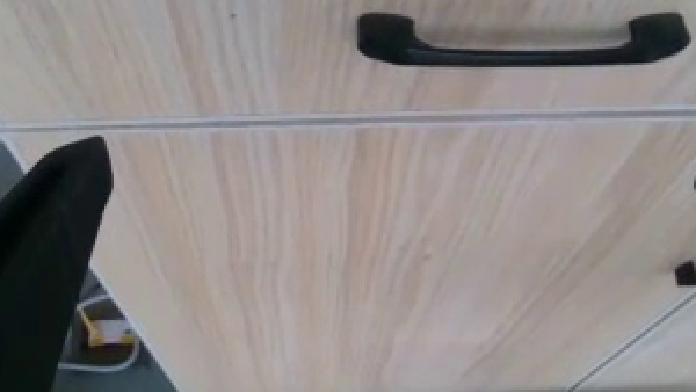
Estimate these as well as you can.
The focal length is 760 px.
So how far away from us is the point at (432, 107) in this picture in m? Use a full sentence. The image puts the point at (432, 107) at a depth of 0.333 meters.
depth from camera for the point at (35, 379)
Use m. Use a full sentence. The distance between the lens and the point at (35, 379) is 0.101 meters.
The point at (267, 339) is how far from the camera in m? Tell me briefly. The depth of the point at (267, 339) is 0.607 meters.
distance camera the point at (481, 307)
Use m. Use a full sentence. The distance between the lens and the point at (481, 307) is 0.574 meters.
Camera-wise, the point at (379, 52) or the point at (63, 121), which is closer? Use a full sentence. Between the point at (379, 52) and the point at (63, 121), the one that comes first in depth is the point at (379, 52).
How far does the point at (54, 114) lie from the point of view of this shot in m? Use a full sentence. Relative to the camera, the point at (54, 114) sits at a depth of 0.318 meters.
